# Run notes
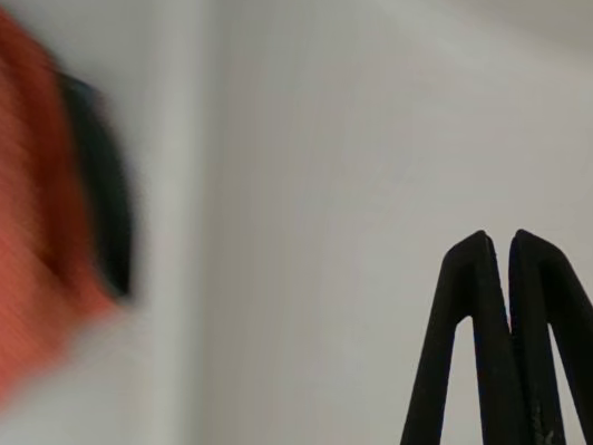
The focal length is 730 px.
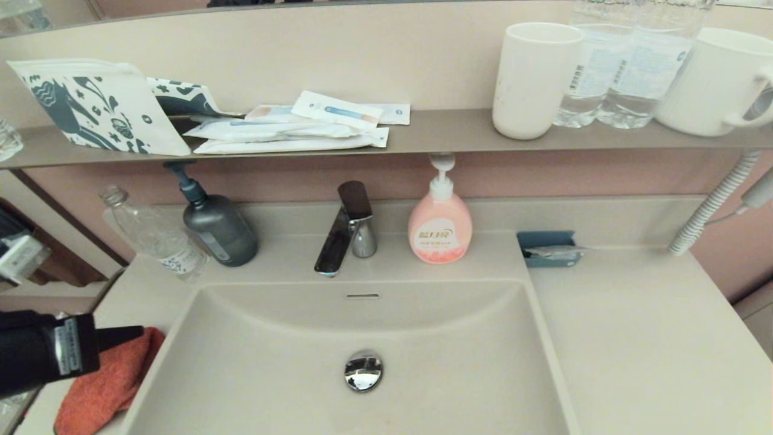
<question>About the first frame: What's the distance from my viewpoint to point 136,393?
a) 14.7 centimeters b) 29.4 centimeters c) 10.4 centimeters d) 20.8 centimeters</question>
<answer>b</answer>
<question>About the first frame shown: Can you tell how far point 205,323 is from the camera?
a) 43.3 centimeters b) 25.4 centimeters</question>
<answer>b</answer>
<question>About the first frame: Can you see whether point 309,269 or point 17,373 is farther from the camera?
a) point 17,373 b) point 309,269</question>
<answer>b</answer>
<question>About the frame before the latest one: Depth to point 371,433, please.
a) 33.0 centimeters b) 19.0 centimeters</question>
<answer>a</answer>
